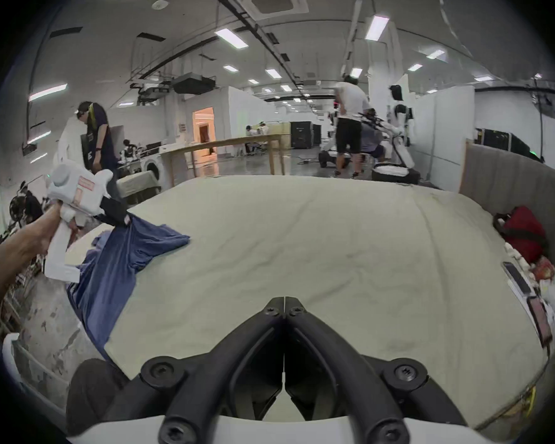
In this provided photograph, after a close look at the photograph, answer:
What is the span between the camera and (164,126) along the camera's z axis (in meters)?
5.93

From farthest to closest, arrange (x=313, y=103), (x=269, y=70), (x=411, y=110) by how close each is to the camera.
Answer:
(x=313, y=103)
(x=269, y=70)
(x=411, y=110)

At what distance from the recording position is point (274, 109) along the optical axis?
22.631 ft

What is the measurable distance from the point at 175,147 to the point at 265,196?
2370mm

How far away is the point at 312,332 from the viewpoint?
0.07 m

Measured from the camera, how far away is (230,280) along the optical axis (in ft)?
1.05

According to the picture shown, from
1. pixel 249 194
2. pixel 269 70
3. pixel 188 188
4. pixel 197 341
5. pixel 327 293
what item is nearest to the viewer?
pixel 197 341

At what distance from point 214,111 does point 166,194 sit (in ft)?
22.77

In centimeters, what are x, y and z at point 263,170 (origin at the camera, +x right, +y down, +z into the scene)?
(-32.6, -120.7, 407.0)

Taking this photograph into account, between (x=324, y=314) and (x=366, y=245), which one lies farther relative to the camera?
(x=366, y=245)

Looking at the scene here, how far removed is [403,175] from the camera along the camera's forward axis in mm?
1915

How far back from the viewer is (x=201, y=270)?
34.9cm

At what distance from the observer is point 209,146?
1960 millimetres

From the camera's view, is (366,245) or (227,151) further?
(227,151)

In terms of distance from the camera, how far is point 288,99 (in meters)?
6.54

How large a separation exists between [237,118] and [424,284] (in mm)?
7805

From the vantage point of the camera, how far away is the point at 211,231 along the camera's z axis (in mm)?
506

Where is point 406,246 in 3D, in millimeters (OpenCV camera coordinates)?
(319, 60, 363)

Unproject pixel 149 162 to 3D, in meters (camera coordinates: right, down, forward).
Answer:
(-2.036, -0.937, 2.244)

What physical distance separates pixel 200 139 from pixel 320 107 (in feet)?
17.94

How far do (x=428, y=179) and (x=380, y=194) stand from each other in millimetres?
2915

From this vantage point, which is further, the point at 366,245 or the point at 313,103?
the point at 313,103

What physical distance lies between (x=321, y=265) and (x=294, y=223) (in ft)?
0.63
